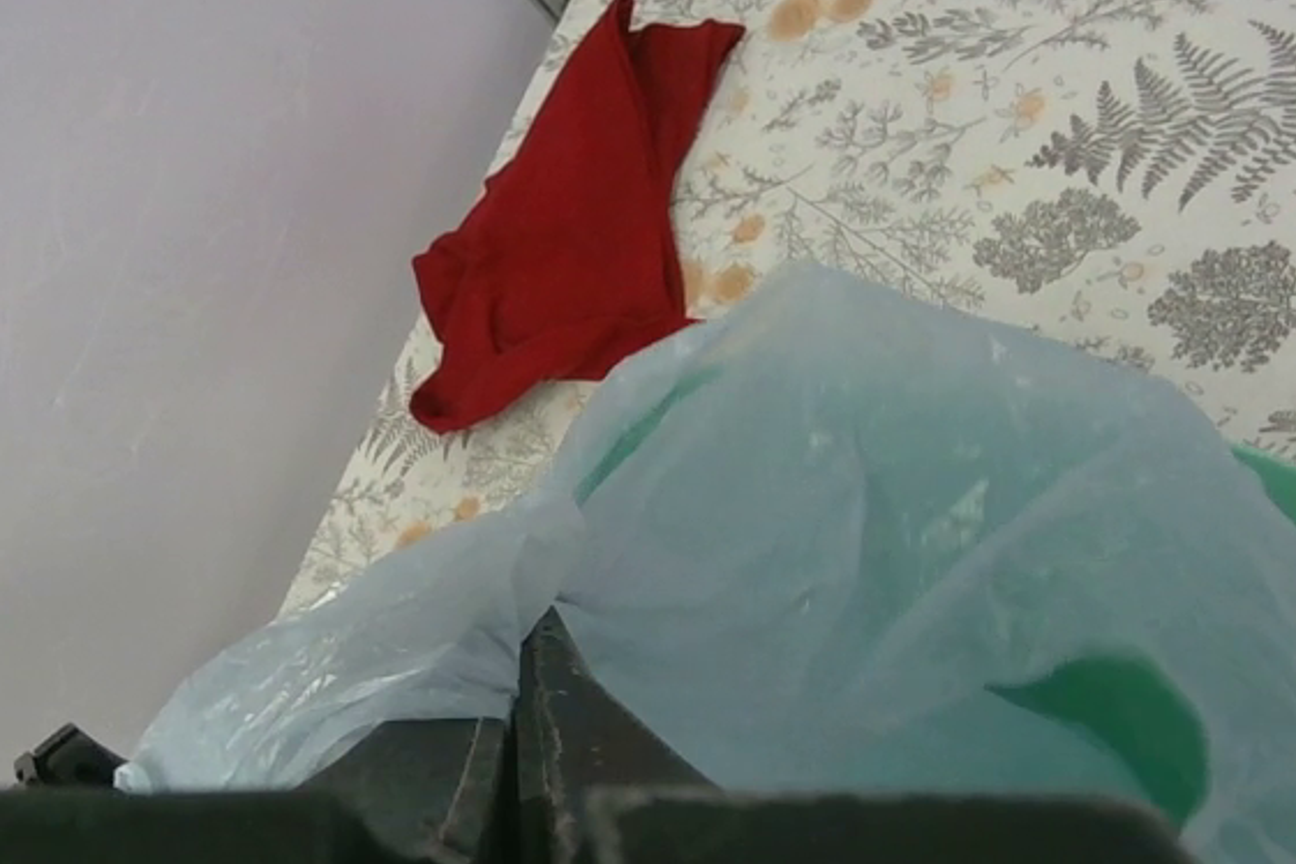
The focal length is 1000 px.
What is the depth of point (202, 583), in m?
0.804
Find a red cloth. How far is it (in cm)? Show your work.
Location: (574, 232)
Edges: (444, 432), (727, 61)
Size in the image = sqrt((727 - 444)^2 + (432 - 61)^2) = 467 px
True size ≈ 32.3 cm
Depth = focal length * true size / size in the image = 1000 * 32.3 / 467 = 69.2 cm
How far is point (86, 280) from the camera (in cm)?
68.2
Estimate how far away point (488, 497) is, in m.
0.695
